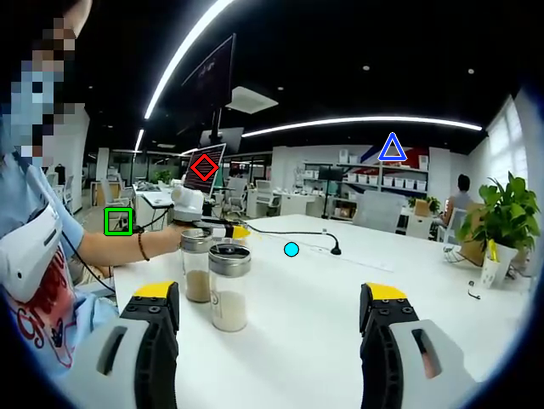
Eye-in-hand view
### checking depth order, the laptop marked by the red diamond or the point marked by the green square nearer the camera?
laptop marked by the red diamond

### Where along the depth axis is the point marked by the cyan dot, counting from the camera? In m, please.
0.59

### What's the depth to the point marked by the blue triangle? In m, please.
4.14

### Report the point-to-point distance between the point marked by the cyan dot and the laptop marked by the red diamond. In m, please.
0.55

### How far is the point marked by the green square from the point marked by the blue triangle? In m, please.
6.47

